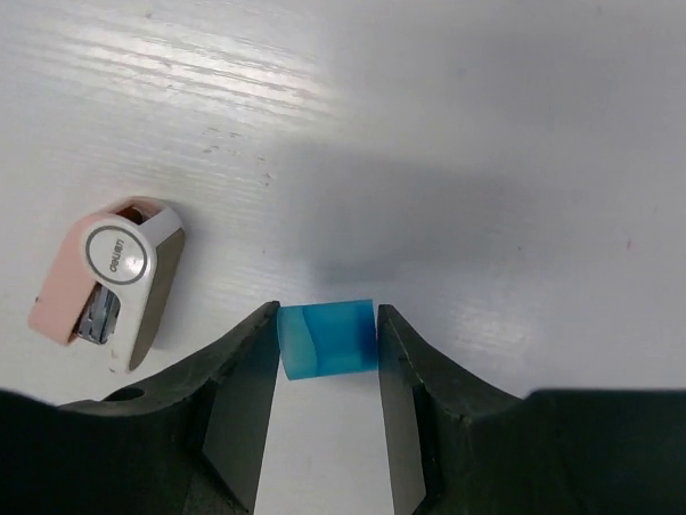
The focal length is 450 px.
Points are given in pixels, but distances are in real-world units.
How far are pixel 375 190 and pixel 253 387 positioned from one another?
8.3cm

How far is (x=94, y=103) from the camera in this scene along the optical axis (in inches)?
5.99

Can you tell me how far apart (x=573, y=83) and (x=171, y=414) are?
6.00 inches

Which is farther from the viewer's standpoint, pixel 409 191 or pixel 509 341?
pixel 509 341

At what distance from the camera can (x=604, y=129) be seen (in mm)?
151

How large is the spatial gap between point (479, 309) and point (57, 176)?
16.7 cm

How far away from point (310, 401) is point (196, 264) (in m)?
0.077

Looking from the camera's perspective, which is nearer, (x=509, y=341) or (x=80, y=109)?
(x=80, y=109)

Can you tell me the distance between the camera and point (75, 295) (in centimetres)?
15.4

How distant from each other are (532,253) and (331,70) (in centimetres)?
9.9

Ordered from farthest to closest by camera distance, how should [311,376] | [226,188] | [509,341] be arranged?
[509,341] → [226,188] → [311,376]

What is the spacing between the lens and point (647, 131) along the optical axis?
15.0cm

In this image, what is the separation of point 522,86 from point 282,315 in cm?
10.9

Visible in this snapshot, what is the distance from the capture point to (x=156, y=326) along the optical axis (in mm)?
179

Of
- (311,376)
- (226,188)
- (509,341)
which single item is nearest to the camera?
(311,376)

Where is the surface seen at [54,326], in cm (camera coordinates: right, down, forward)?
(-10.4, 2.5, 16.0)

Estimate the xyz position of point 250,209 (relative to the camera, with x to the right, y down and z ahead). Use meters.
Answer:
(-0.034, -0.018, 0.165)

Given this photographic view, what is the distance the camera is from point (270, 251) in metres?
0.171

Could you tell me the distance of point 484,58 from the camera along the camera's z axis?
0.144 m

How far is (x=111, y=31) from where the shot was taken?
144 millimetres

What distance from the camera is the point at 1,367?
19.5 cm

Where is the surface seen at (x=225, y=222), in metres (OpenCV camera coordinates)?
(-0.044, -0.013, 0.167)
